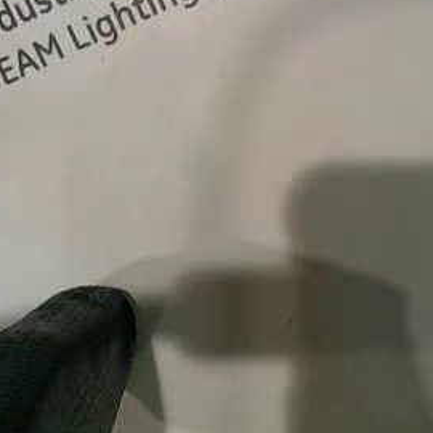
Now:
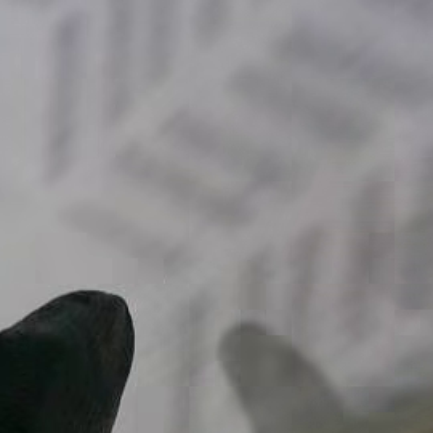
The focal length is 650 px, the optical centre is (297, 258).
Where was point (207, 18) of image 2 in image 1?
out of view
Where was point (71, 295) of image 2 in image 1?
on the gripper
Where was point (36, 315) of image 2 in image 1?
on the gripper
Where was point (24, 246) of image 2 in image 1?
out of view
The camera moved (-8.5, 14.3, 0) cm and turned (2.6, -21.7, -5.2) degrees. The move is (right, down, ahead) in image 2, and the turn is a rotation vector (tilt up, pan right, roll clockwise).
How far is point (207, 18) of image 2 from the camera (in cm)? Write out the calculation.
In image 1: out of view, so can't triangulate
Depth by eye ≈ 12.8 cm
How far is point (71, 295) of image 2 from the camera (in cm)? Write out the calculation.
In image 1: it moves with the camera, so can't triangulate
Depth by eye ≈ 9.6 cm
